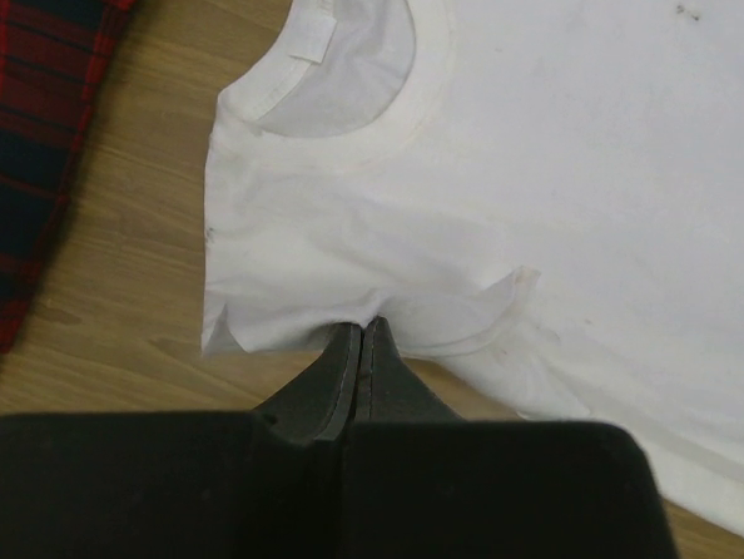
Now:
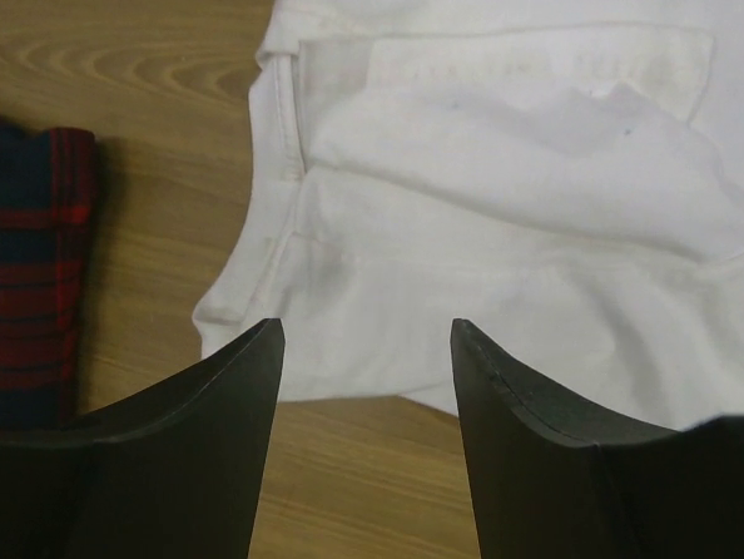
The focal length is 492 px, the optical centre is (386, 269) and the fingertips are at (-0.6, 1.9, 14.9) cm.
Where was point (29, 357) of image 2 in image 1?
[52, 112]
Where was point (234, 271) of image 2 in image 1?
[255, 78]
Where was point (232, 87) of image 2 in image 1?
out of view
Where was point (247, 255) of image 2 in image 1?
[269, 67]
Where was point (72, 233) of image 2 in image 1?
[115, 15]
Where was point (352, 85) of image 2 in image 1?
out of view
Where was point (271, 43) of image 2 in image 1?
out of view
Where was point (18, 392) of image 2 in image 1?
[33, 144]
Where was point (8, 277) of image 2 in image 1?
[54, 29]
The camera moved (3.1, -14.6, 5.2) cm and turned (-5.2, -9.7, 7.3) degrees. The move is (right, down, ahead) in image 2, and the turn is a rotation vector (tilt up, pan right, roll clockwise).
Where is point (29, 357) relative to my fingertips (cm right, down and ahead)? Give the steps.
Match in image 1: (52, 112)
Lens distortion: small
Corrected for the turn = (52, 112) rotated by (5.2, 9.7, -7.3) degrees = (137, 115)
Parallax in y = 115 - 357 = -242 px
Pixels from centre = 115 - 269 = -154 px
Depth = (focal length · move down - pixels from centre · move ahead) / parallax = (492 · (-14.6) - (-154) · 5.2) / (-242) = (-7183.2 - (-800.8)) / (-242) = -6382.4 / (-242) = 26.4 cm
Right of the camera ≈ -19.5 cm
Down from the camera ≈ 4.8 cm
Offset = (right, down, depth) - fingertips = (-19.5, 4.8, 26.4) - (-0.6, 1.9, 14.9) = (-18.9, 2.9, 11.5) cm
Between the fingers? no
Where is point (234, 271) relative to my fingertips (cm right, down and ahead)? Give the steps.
Match in image 1: (255, 78)
Lens distortion: small
Corrected for the turn = (255, 78) rotated by (5.2, 9.7, -7.3) degrees = (312, 46)
Parallax in y = 46 - 271 = -225 px
Pixels from centre = 46 - 269 = -223 px
Depth = (focal length · move down - pixels from centre · move ahead) / parallax = (492 · (-14.6) - (-223) · 5.2) / (-225) = (-7183.2 - (-1159.6)) / (-225) = -6023.6 / (-225) = 26.8 cm
Right of the camera = (x - centre x) · depth / focal length = (234 - 386) · 26.8 / 492 = -8.3 cm
Down from the camera = (y - centre y) · depth / focal length = (271 - 269) · 26.8 / 492 = 0.1 cm
Offset = (right, down, depth) - fingertips = (-8.3, 0.1, 26.8) - (-0.6, 1.9, 14.9) = (-7.7, -1.8, 11.9) cm
Between the fingers? no
